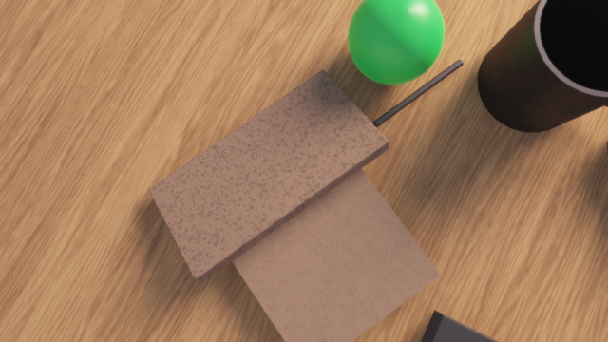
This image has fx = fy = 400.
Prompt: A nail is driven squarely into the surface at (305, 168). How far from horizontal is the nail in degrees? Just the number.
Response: 73

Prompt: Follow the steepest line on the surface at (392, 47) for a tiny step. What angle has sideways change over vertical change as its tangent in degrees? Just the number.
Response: 51

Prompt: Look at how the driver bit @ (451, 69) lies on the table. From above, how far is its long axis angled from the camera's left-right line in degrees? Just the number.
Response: 36

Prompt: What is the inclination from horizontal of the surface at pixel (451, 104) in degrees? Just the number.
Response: 0

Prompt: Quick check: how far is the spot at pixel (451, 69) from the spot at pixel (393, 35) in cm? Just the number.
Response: 8

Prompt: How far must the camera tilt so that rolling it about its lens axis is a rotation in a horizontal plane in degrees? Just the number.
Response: 9

